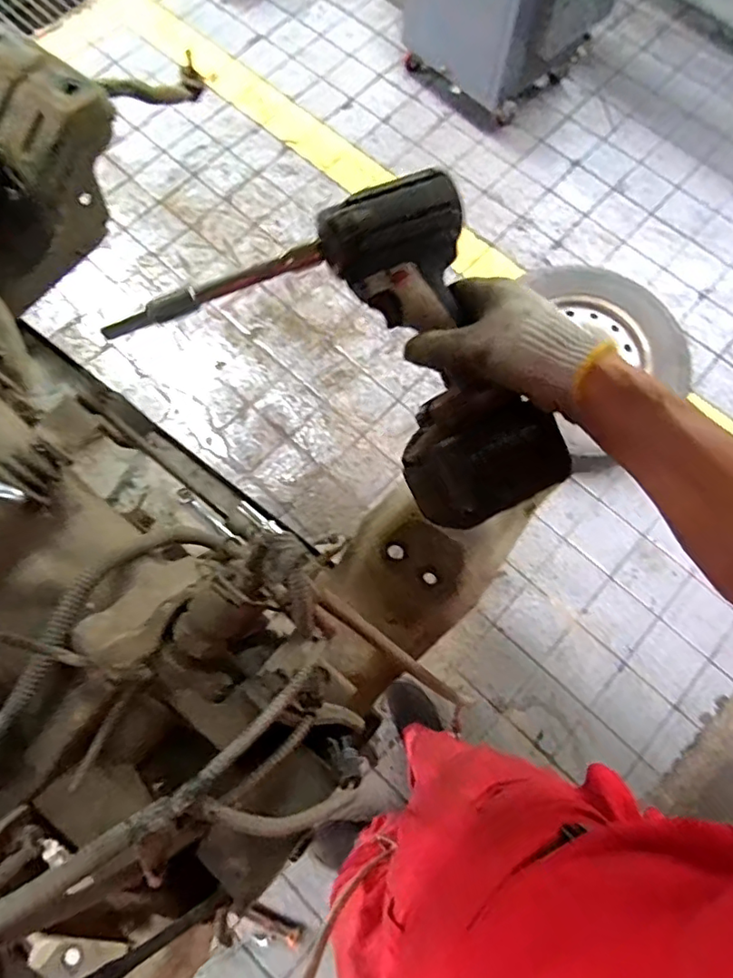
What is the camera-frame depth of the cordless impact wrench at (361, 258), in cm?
43.1
